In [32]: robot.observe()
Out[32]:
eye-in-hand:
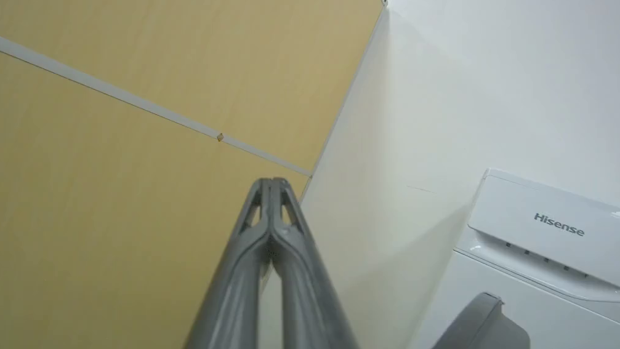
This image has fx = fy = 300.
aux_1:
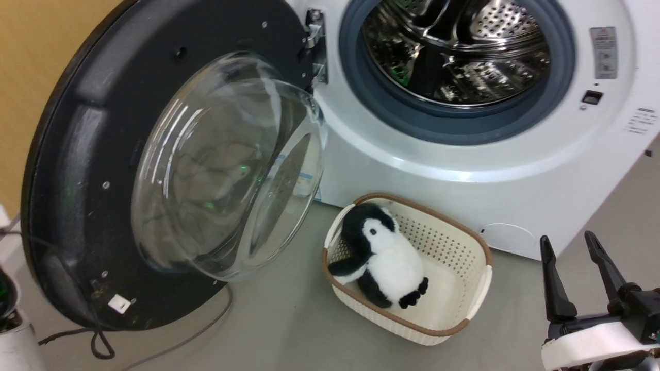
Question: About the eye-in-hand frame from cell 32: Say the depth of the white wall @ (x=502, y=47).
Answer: 960mm.

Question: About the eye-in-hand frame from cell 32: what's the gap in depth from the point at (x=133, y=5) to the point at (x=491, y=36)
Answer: 534mm.

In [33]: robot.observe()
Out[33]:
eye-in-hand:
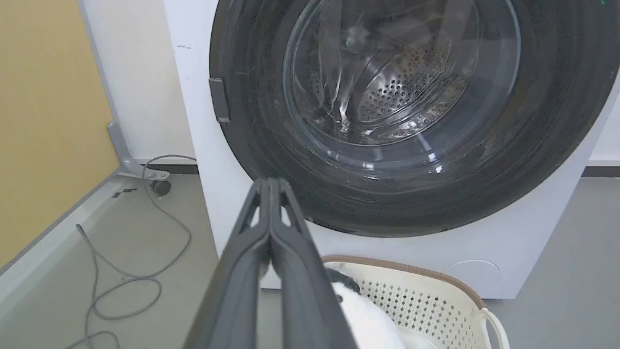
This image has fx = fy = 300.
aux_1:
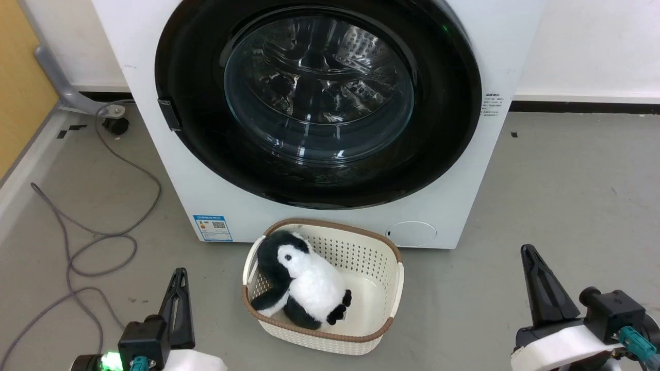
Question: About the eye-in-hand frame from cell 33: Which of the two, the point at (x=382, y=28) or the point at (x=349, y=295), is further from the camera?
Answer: The point at (x=349, y=295).

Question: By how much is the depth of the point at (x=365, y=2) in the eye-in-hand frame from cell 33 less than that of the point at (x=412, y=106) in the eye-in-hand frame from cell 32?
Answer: 657mm.

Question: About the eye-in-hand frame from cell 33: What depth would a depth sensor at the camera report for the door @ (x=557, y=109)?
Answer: 404mm.

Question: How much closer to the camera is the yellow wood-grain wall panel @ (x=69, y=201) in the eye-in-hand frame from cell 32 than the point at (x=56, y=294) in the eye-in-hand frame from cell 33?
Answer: 197mm.

